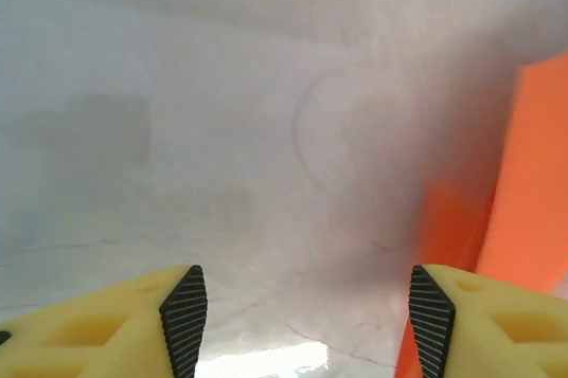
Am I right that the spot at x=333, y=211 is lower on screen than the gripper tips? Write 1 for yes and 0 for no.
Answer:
0
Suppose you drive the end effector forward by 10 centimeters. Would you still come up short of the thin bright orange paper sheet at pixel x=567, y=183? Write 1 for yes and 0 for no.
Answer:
0
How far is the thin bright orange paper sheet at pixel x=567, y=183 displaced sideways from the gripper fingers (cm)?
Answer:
9.0 centimeters right
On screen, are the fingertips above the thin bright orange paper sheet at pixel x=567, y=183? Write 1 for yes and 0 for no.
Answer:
0
